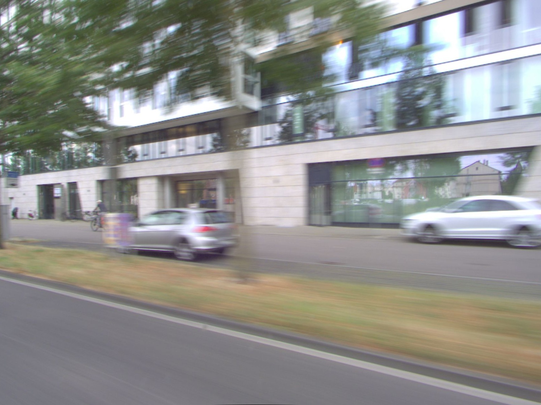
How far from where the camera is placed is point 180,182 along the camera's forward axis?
28390mm

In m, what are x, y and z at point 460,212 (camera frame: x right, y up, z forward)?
(7.13, -0.35, 12.86)

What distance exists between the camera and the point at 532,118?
14.4m

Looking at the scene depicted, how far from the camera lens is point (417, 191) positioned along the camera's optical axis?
17.0 metres

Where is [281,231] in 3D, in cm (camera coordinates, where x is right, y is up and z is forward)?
(57, -143, 1716)

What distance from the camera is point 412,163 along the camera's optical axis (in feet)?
56.2

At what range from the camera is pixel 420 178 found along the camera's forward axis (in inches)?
655

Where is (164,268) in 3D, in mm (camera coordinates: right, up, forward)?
(-2401, -1451, 7399)

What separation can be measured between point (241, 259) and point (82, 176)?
100 ft

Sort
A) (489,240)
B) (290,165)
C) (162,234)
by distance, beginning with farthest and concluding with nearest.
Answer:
(290,165) > (489,240) > (162,234)

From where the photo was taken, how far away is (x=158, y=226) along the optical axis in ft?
31.2

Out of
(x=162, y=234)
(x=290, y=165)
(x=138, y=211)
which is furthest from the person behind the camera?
(x=138, y=211)

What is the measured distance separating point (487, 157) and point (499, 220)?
592 cm

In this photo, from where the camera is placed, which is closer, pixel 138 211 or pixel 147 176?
pixel 147 176

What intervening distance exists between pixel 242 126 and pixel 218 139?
17389 mm

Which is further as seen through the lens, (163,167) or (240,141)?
(163,167)

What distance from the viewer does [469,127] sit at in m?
15.5

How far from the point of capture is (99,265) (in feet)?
25.3

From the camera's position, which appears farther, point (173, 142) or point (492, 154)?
point (173, 142)

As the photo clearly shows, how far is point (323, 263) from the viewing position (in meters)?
9.26

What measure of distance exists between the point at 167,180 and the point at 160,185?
2.64 feet

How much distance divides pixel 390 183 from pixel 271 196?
22.4 ft

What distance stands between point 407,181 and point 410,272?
404 inches
